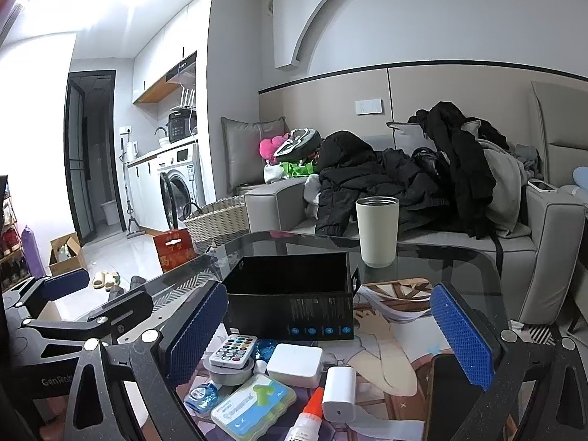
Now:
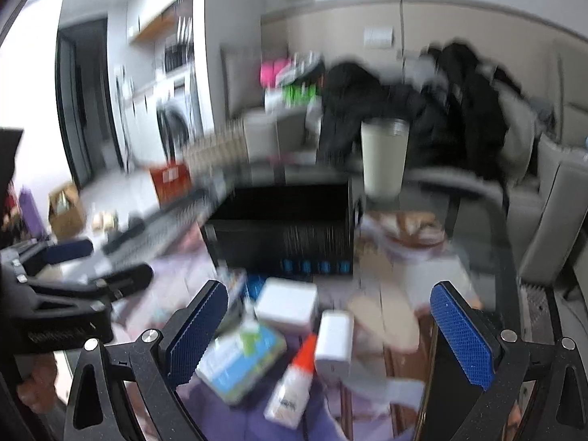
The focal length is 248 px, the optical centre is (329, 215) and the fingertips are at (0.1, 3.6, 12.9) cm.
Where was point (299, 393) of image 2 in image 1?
[309, 434]
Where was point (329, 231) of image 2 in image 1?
[330, 297]
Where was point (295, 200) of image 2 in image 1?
[298, 268]
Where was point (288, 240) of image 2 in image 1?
[295, 306]
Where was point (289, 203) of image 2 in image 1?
[292, 271]
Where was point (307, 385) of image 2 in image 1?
[316, 428]
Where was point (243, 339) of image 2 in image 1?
[257, 390]
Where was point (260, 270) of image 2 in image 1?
[270, 337]
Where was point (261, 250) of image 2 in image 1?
[270, 318]
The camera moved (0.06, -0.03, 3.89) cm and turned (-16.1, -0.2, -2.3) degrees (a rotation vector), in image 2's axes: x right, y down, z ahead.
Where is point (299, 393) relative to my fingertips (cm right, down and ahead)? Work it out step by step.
Match in image 1: (309, 434)
Lens distortion: too large to triangulate
Depth by eye ≈ 15.4 cm
Right of the camera ≈ -2.3 cm
Down from the camera ≈ 13.8 cm
Offset = (right, down, depth) − fingertips = (-2.3, 13.8, 15.4) − (0.1, 3.6, 12.9) = (-2.4, 10.2, 2.5) cm
Between the fingers? no
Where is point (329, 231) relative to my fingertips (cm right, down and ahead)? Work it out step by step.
Match in image 1: (330, 297)
Lens distortion: small
Without the rotation = (330, 297) rotated by (16.1, 0.2, 2.3) degrees = (329, 225)
Parallax in y = 225 − 231 = -6 px, too small to triangulate
Depth by eye ≈ 25.1 cm
Right of the camera = (x − centre x) × depth / focal length = (329 − 329) × 25.1 / 248 = 0.0 cm
Down from the camera = (y − centre y) × depth / focal length = (231 − 215) × 25.1 / 248 = 1.6 cm
Offset = (right, down, depth) − fingertips = (0.0, 1.6, 25.1) − (0.1, 3.6, 12.9) = (-0.1, -2.0, 12.2) cm
Between the fingers? no
